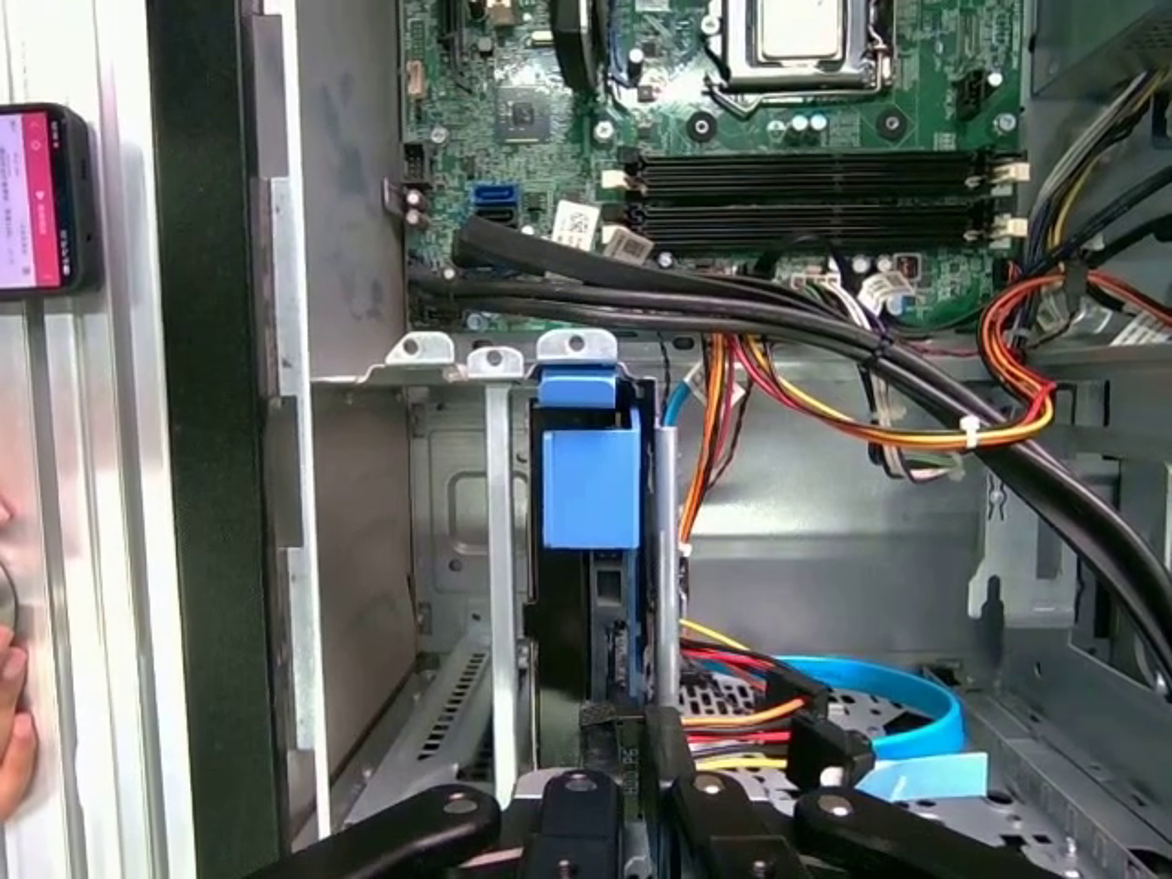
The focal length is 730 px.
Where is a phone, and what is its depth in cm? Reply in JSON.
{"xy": [41, 200], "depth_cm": 30.7}
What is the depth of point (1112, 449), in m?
0.233
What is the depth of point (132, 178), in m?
0.319
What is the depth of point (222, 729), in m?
0.150
